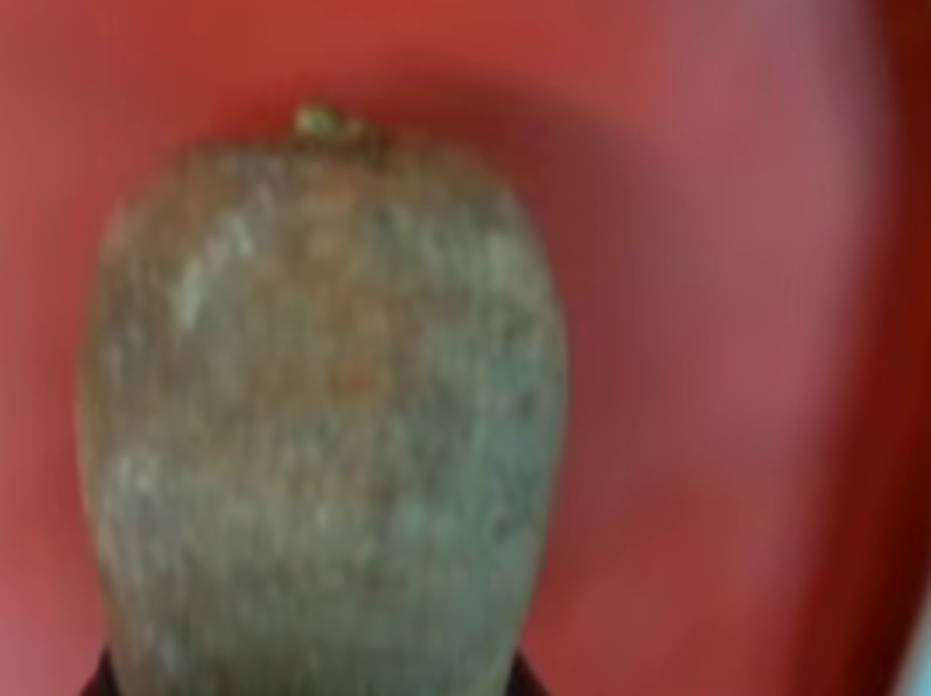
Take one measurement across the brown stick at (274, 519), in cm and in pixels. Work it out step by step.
Actual span ≈ 3.2 cm
Endpoints: (89, 519), (547, 519)
Span in the image = 547 − 89 = 458 px
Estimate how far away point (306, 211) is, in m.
0.072
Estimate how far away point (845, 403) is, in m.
0.110
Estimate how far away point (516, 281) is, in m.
0.076
